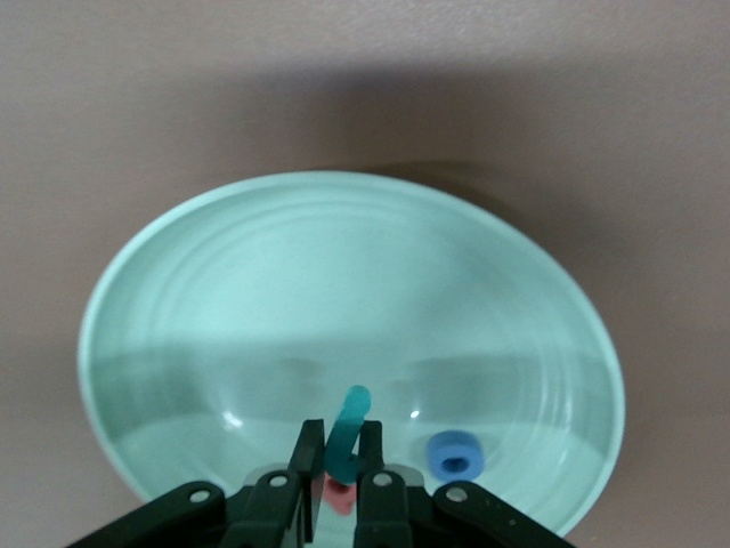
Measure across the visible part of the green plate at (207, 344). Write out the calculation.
Physical size ≈ 17.8 cm
Edge pixels: (82, 322), (619, 368)
Apparent size = √((619 − 82)² + (368 − 322)²) = 539 px
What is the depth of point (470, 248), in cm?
14.3
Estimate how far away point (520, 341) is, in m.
0.161
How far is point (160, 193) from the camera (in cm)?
15.6
